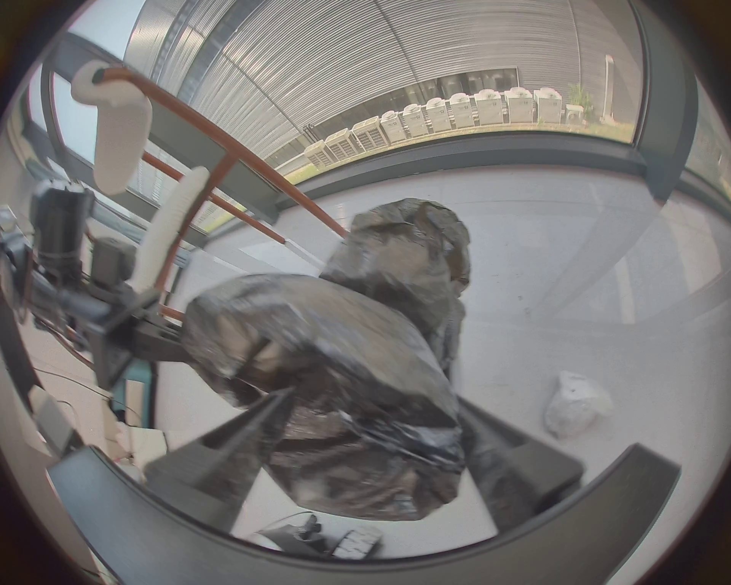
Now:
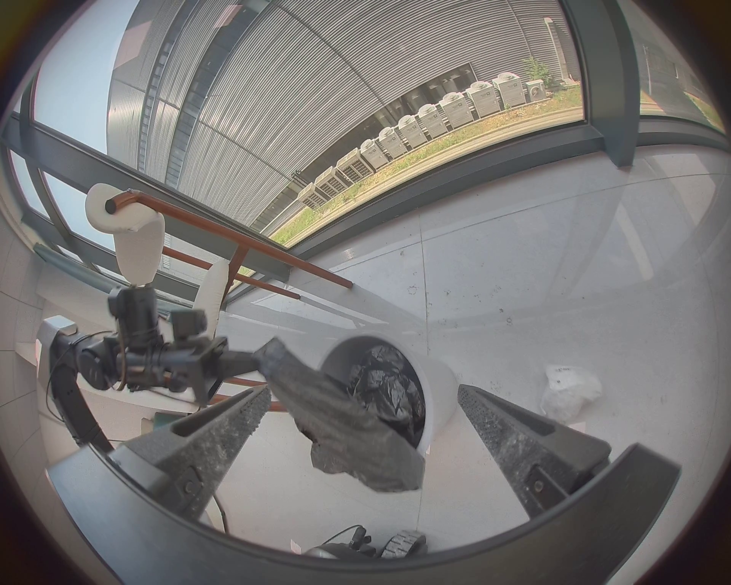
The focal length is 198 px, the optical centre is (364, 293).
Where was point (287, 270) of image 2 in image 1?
[277, 212]
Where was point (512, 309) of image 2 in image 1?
[531, 300]
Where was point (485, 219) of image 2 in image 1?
[516, 199]
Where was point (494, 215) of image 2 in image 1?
[527, 197]
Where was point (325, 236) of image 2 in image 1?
[328, 181]
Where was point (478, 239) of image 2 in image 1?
[505, 217]
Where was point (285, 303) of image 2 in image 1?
[267, 246]
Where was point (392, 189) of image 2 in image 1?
[418, 144]
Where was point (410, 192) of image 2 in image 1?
[439, 151]
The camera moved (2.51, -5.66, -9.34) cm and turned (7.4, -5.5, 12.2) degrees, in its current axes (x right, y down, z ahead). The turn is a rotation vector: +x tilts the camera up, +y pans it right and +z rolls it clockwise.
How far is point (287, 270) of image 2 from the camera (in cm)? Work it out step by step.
In image 1: (277, 212)
Lens distortion: too large to triangulate
Estimated depth ≈ 108.5 cm
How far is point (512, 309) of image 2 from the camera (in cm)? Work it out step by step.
In image 1: (531, 300)
Lens distortion: too large to triangulate
Estimated depth ≈ 37.0 cm
